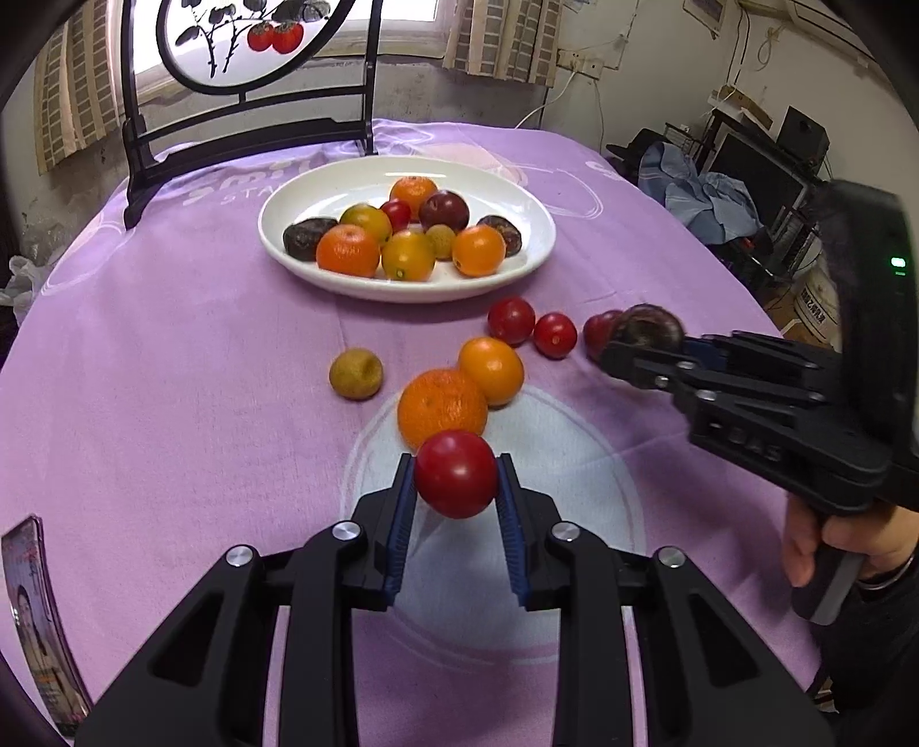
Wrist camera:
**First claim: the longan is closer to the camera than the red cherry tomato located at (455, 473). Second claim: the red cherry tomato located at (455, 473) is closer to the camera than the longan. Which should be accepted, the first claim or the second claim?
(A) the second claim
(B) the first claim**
(A)

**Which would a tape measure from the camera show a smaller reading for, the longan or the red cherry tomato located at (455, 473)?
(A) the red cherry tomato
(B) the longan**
(A)

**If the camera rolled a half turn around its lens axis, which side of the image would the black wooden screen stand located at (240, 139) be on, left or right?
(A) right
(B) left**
(A)

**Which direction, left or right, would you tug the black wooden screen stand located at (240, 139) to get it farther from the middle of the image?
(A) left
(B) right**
(A)

